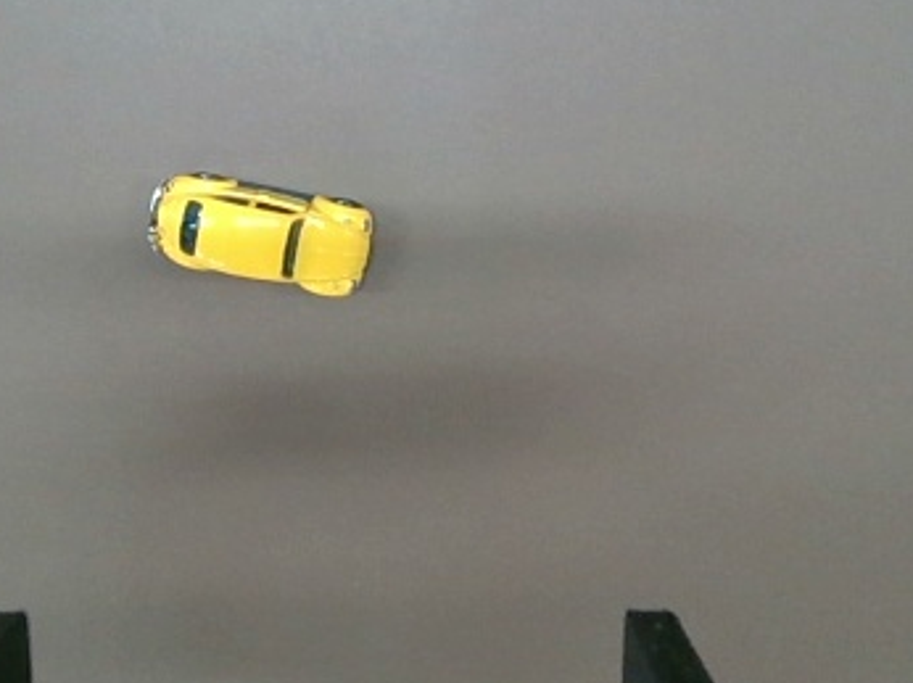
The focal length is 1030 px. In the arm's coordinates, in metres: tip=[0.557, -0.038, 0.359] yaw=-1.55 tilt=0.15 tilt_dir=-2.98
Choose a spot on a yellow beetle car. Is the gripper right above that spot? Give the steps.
Yellow beetle car: at (230, 225)
Going straight down, the gripper lands at: (356, 212)
Gap right in the image ≈ -0.059 m
Gap up in the image ≈ -0.003 m
Image right, in the arm's axes = (cos(yaw), sin(yaw)) = (cos(-1.55), sin(-1.55)) = (0.021, -1.000)
Image up, in the arm's axes = (-sin(yaw), cos(yaw)) = (1.000, 0.021)
Move = gap right · image right + gap up · image up = -0.059 · (0.021, -1.000) + (-0.003) · (1.000, 0.021) = (-0.004, 0.059) m
Target = tip + move = (0.557, -0.038) + (-0.004, 0.059) = (0.553, 0.021) m
Length of the move = √((-0.004)² + 0.059²) = 0.059 m
Lined up (within 0.02 m)? 0.059 ≥ 0.02, so no
